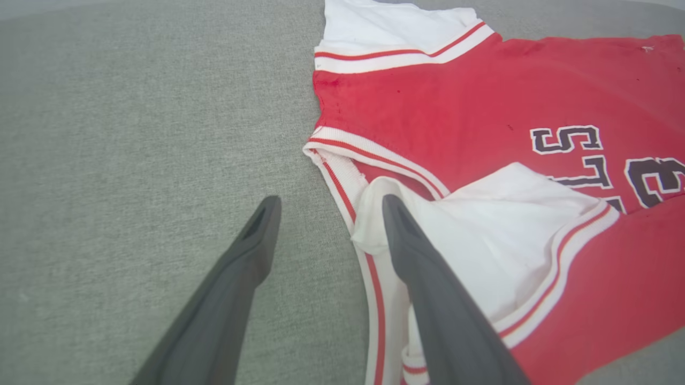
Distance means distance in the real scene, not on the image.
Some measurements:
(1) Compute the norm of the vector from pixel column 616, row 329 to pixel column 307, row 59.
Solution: 27.5 cm
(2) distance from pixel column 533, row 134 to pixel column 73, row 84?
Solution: 34.5 cm
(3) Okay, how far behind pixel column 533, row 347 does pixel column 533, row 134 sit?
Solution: 6.4 cm
